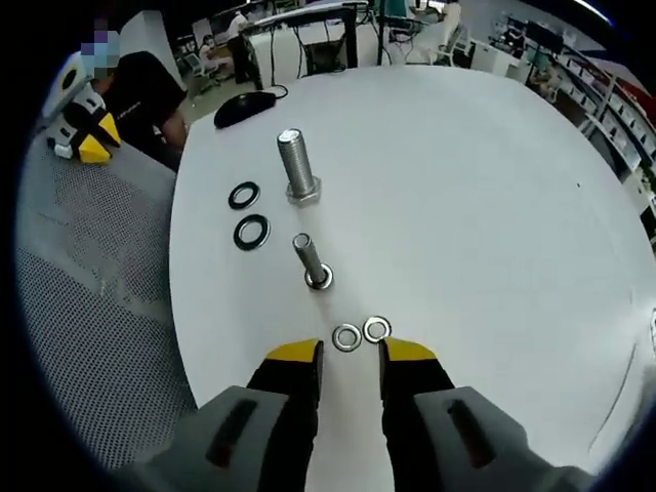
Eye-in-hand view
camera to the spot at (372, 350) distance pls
12.7 cm.
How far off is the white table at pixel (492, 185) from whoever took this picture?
18.8 cm.
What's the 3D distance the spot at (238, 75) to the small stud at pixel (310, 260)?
379.3 cm.
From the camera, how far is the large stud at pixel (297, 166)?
15.0 cm.
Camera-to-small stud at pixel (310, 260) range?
11.1 cm.
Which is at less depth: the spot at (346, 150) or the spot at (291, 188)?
The spot at (291, 188).
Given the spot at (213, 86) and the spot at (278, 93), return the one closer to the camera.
The spot at (278, 93).
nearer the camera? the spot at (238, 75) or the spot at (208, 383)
The spot at (208, 383).
